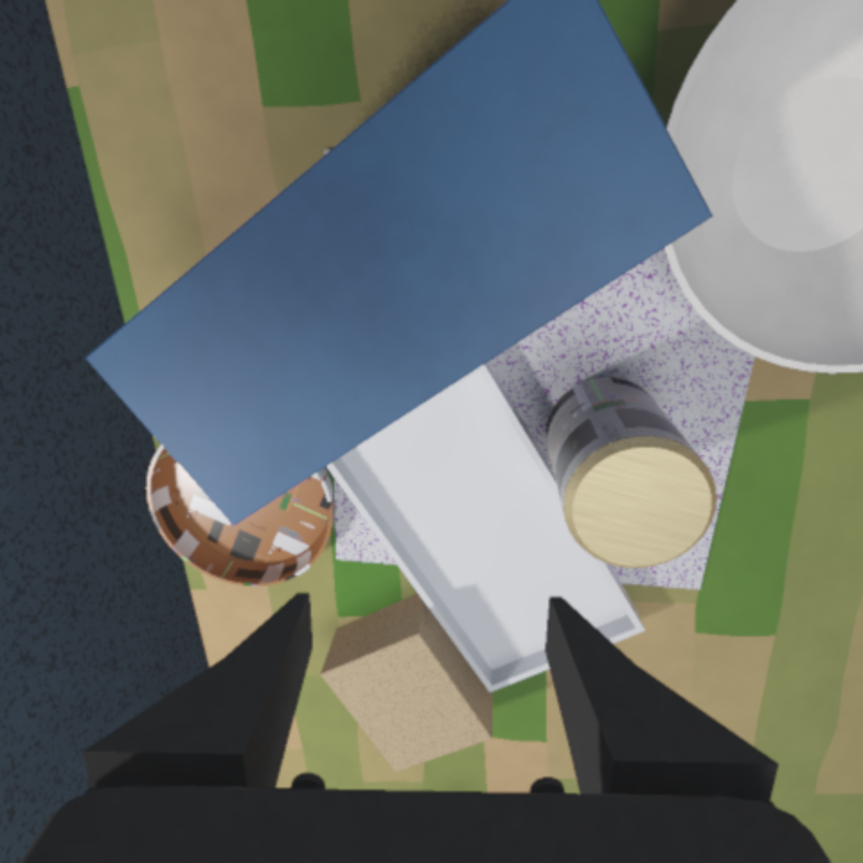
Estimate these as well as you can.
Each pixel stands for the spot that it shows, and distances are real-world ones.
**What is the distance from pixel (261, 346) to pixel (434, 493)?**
21.6 centimetres

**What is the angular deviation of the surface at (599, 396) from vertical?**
0°

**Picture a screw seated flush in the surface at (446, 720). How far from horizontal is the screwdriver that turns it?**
90°

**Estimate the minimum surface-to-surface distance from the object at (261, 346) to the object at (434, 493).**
2.1 centimetres

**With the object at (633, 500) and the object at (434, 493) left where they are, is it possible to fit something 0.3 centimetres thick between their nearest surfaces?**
yes

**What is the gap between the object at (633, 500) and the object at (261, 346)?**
7.8 centimetres

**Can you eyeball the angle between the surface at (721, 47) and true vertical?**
33°

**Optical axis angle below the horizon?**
68°

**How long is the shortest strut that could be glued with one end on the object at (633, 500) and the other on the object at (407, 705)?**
14.3 centimetres

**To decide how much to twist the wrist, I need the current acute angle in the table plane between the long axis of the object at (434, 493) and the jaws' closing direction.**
57°

